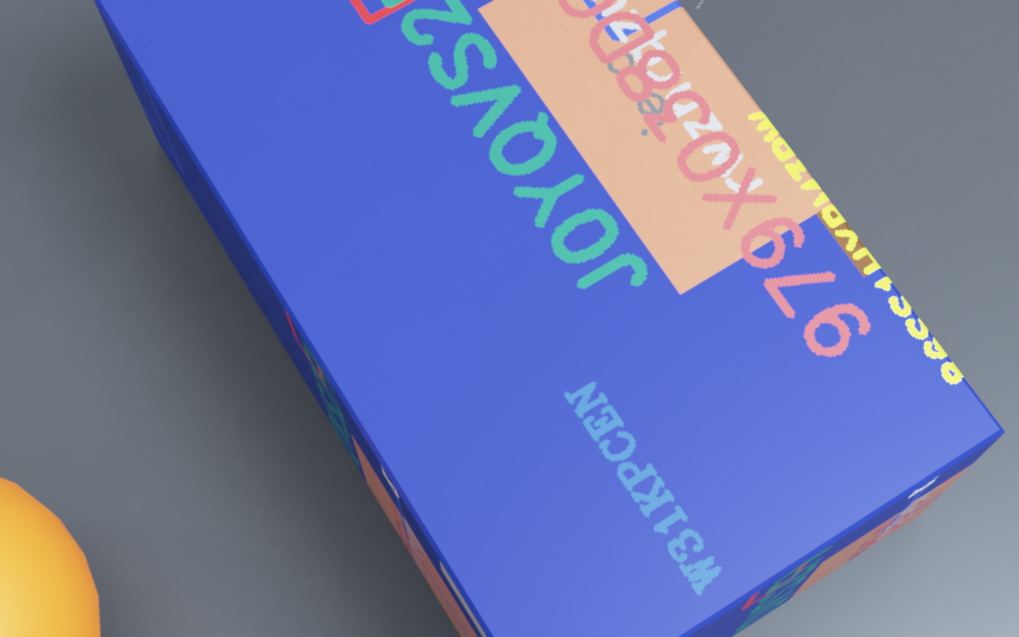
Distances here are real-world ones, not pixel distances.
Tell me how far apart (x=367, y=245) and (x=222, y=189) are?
0.093 ft

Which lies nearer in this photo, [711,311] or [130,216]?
[711,311]

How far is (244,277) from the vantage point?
0.340 meters

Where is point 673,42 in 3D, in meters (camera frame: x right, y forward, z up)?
(0.030, 0.300, 0.051)

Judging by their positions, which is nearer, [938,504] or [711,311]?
[711,311]

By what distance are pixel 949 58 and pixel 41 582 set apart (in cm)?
22.6

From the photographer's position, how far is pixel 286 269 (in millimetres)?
284

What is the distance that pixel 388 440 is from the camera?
274 mm

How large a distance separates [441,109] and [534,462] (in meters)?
0.068

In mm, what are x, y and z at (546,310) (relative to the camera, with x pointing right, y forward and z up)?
(6, 282, 1)

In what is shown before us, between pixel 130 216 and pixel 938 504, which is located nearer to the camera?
pixel 938 504

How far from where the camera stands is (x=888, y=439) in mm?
274

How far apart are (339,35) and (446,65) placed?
21mm

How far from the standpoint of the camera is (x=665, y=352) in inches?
10.98

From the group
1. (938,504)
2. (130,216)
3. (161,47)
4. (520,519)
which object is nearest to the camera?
(520,519)

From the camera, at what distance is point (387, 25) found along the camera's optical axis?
301 millimetres

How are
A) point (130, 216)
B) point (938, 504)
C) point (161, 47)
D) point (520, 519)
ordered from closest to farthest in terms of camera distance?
point (520, 519) → point (161, 47) → point (938, 504) → point (130, 216)

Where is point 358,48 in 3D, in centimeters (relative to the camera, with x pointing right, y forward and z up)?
(-2.8, 29.9, 4.9)

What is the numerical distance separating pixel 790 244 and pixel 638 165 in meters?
0.031

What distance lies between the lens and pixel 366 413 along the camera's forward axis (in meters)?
0.275

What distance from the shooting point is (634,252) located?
285 mm

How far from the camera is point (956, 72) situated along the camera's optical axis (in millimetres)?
367

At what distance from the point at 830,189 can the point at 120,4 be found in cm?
15.6
